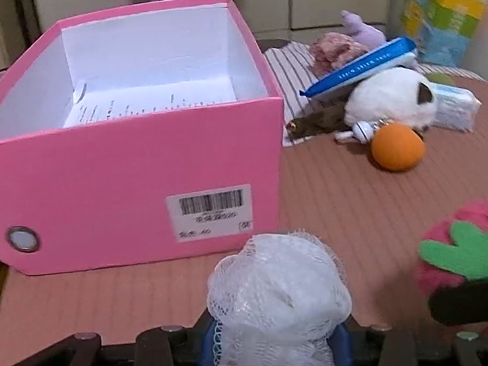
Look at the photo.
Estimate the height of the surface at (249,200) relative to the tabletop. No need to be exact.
The surface at (249,200) is 5 centimetres above the tabletop.
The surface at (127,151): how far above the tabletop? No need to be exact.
Relative to the tabletop, the height of the surface at (127,151) is 9 centimetres.
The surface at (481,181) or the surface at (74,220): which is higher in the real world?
Of the surface at (481,181) and the surface at (74,220), the surface at (74,220) is higher.
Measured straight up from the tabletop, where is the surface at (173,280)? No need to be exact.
Relative to the tabletop, the height of the surface at (173,280) is 0 centimetres.
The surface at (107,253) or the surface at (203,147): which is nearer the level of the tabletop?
The one that's lower is the surface at (107,253).
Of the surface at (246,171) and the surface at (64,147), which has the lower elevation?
The one that's lower is the surface at (246,171).
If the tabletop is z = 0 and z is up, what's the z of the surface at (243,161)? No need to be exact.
Measured up from the tabletop, the surface at (243,161) is at 8 centimetres.
